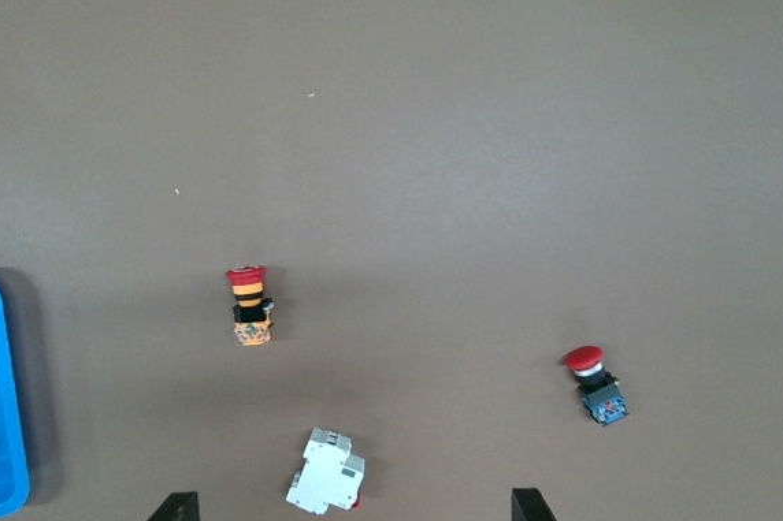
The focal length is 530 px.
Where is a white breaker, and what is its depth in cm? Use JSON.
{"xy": [326, 473], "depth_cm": 54.6}
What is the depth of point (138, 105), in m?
0.523
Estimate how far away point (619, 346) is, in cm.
56.3
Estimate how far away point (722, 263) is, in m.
0.549
